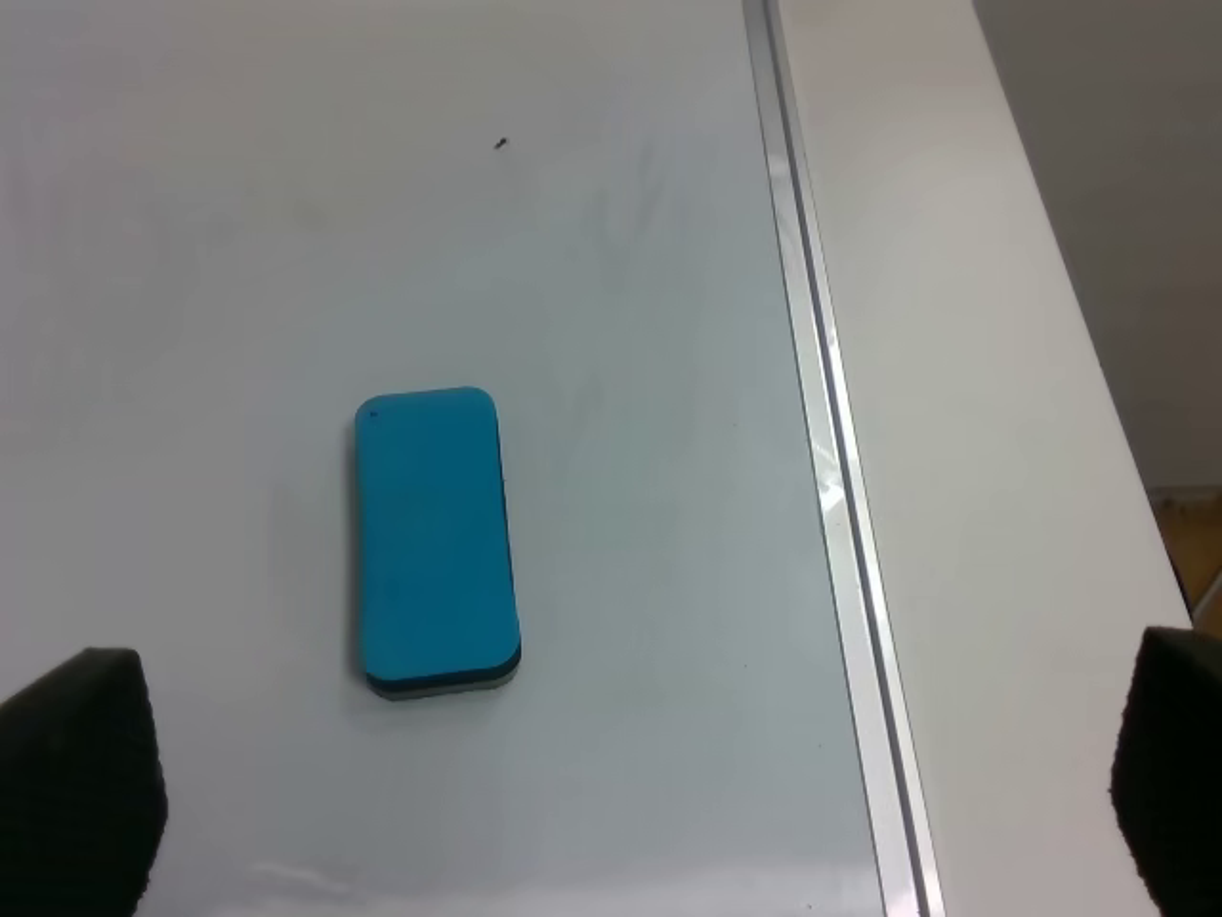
the small teal-blue rounded eraser est. width = 5 cm
depth reading for the small teal-blue rounded eraser = 38 cm
